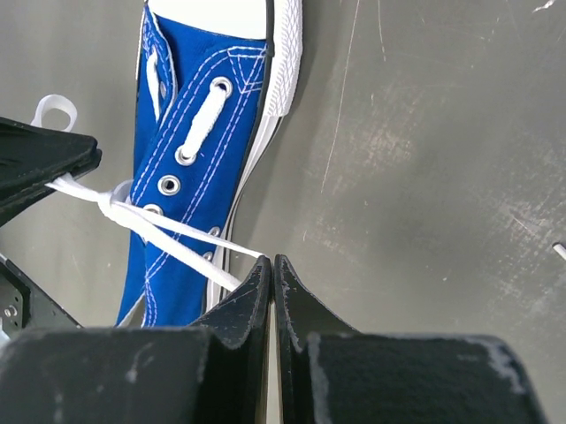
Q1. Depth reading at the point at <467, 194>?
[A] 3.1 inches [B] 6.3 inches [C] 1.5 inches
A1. [B] 6.3 inches

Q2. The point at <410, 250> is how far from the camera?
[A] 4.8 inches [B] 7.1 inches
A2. [B] 7.1 inches

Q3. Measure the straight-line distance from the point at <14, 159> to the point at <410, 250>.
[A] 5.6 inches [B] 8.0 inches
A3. [B] 8.0 inches

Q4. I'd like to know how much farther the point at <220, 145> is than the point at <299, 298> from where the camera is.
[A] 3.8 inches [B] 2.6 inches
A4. [B] 2.6 inches

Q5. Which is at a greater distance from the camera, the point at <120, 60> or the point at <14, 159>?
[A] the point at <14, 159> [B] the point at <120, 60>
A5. [B] the point at <120, 60>

